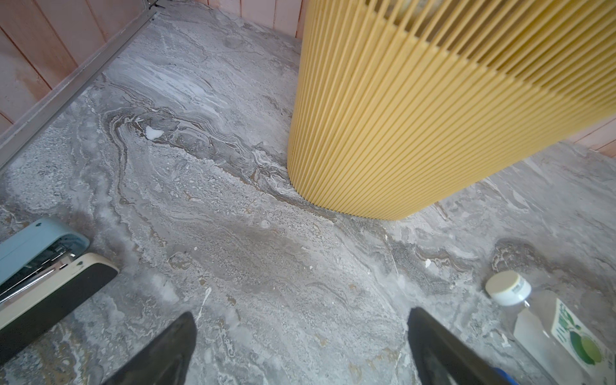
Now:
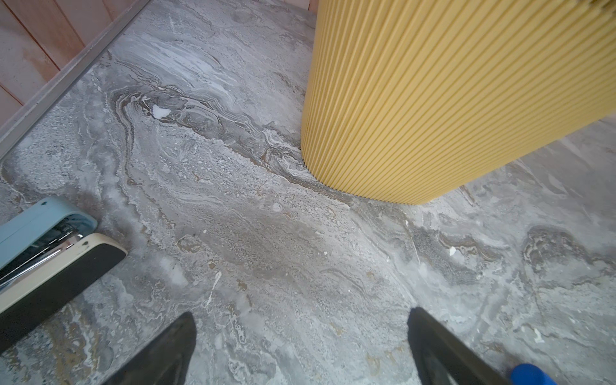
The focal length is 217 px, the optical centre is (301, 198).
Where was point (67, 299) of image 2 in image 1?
[58, 318]
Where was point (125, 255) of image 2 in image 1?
[117, 273]
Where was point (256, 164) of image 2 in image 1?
[245, 183]
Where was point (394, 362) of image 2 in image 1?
[374, 369]
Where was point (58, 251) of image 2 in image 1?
[51, 271]
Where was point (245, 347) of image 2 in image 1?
[234, 360]
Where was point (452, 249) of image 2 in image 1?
[428, 261]
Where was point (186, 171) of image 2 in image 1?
[178, 190]
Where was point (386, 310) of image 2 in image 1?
[367, 320]
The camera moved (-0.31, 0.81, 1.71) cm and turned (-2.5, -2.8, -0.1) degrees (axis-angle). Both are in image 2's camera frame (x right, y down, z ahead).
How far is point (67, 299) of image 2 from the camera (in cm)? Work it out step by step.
Match in image 1: (58, 318)
Lens distortion: small, but non-square pixels can throw off triangulation
Depth ≈ 17.2 cm
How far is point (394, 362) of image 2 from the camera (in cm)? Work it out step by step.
Match in image 1: (374, 369)
Lens distortion: small, but non-square pixels can throw off triangulation
Depth ≈ 20.4 cm
